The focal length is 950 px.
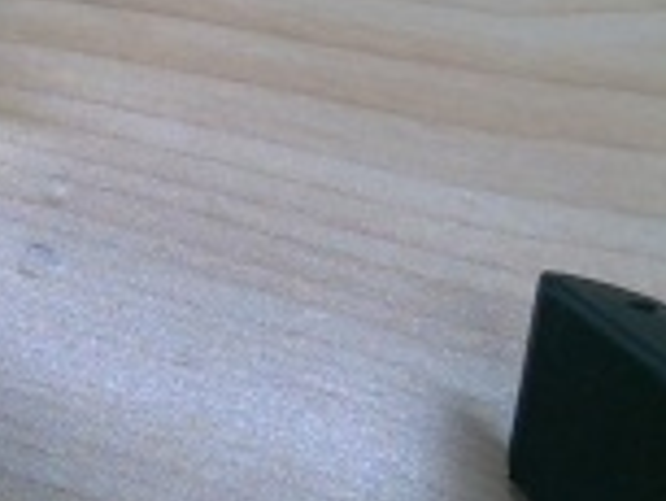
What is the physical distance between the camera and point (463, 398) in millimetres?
111

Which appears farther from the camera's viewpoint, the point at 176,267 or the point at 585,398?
the point at 176,267

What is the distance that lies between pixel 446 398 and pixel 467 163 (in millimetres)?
34

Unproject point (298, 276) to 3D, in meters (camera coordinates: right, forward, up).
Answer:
(-0.004, 0.115, -0.003)

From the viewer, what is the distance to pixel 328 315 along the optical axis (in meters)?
0.113

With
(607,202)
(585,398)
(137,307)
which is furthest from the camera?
(607,202)

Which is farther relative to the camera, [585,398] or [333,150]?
[333,150]

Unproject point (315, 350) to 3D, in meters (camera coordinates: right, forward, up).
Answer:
(-0.002, 0.110, -0.012)

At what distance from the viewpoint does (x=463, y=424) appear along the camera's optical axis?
4.28 inches

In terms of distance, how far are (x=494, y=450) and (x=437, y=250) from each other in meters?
0.026

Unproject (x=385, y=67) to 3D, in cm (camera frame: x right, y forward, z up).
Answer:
(0.6, 13.5, 2.5)

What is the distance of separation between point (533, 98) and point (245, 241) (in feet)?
0.151

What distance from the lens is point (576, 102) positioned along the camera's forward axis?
137mm

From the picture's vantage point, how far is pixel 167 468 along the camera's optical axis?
0.099m

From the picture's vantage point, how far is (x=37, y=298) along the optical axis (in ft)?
0.349

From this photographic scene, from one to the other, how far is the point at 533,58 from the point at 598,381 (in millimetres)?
66

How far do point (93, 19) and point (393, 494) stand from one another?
76mm

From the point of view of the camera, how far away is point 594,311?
0.291 ft

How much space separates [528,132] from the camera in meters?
0.133

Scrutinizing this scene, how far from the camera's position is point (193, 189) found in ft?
0.389

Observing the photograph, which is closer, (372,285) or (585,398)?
(585,398)

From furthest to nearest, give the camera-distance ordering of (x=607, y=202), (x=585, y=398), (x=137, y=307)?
1. (x=607, y=202)
2. (x=137, y=307)
3. (x=585, y=398)

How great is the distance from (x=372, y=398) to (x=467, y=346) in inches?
0.54
